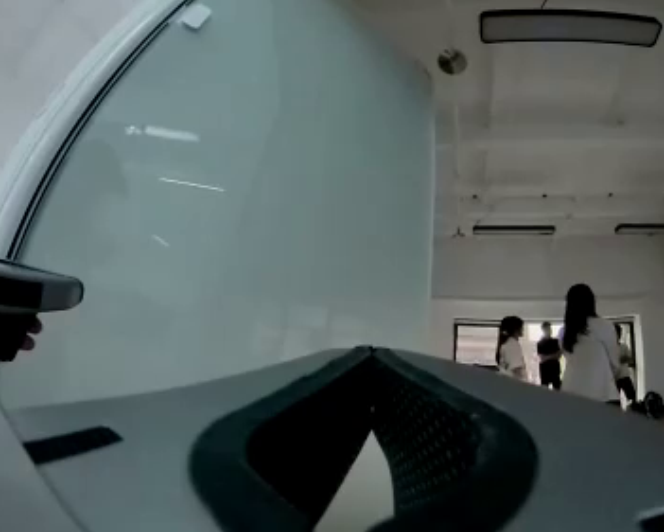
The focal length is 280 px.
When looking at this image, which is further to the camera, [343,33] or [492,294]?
[492,294]

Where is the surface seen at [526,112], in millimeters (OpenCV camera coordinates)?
(2042, -1572, 2288)

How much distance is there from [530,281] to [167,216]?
16.727 ft

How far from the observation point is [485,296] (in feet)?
14.430

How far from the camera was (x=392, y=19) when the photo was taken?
180.6cm

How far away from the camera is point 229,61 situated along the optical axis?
568 millimetres

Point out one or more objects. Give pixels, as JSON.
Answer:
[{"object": "door", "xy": [271, 233]}]

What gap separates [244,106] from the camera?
59.6cm

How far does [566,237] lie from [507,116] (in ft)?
9.457

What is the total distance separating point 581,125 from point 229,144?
3.563 meters

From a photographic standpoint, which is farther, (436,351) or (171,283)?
(436,351)

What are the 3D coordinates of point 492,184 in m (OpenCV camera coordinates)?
(2.244, -1.090, 3.484)

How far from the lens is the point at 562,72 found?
172.6cm

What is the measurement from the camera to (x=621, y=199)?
2911mm

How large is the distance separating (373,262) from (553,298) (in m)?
4.709

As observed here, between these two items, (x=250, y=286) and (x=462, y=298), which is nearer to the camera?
(x=250, y=286)

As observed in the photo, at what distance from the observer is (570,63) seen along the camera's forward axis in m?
1.607

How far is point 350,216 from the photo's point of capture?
782 mm
